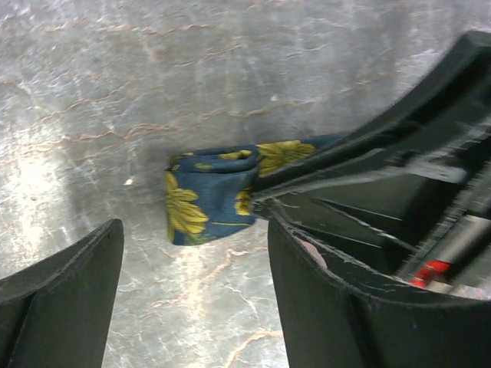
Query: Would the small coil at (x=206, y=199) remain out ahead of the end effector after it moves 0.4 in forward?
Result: Yes
